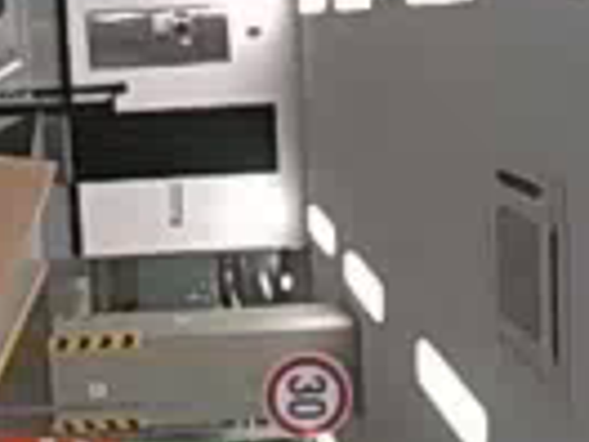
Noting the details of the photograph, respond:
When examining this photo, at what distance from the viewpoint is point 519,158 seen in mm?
4401

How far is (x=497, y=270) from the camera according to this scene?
4.716 meters

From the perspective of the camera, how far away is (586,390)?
3975 mm

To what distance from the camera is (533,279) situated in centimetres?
432.8

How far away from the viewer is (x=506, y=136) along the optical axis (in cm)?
453.5

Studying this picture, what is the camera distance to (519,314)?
14.827ft

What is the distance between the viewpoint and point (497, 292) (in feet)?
15.635

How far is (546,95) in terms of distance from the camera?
4.055 meters
